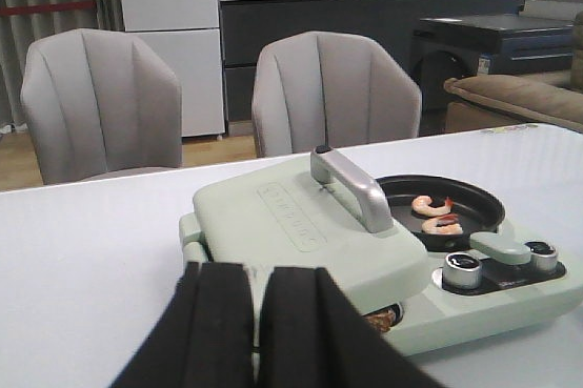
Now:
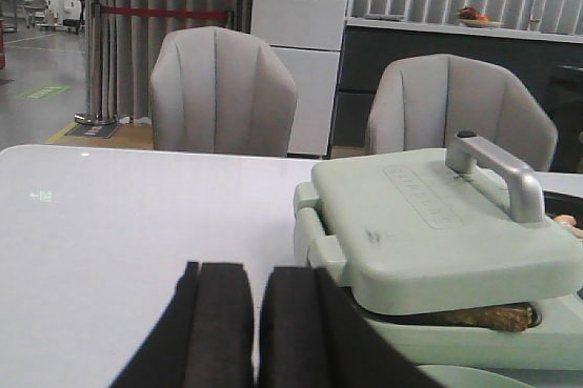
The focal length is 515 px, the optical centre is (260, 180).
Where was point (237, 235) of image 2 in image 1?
[132, 271]
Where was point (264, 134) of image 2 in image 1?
[155, 131]
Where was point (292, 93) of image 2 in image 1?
[174, 86]
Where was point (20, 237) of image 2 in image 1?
out of view
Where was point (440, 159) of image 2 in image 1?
[306, 169]
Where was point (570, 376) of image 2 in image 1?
[438, 351]
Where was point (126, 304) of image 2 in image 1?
[25, 380]
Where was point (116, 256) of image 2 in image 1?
[7, 325]
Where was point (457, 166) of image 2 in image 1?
[320, 177]
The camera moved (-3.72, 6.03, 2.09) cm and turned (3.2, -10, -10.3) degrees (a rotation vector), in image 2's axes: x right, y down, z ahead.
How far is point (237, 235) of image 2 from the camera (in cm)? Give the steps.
Same point in image 1: (132, 271)
Lens distortion: small
Corrected for the turn = (132, 271) rotated by (-3.2, 10, 10.3) degrees = (207, 282)
Shift in y = 282 - 235 = 47 px
Pixels from centre = 282 - 180 = 102 px
Depth = (focal length · move down - pixels from centre · move ahead) / shift = (515 · 6.03 - 102 · 2.09) / 47 = (3105.45 - 213.18) / 47 = 2892.27 / 47 = 61.5 cm
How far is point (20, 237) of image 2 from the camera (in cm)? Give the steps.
Same point in image 1: out of view, so can't triangulate
Depth ≈ 56.6 cm
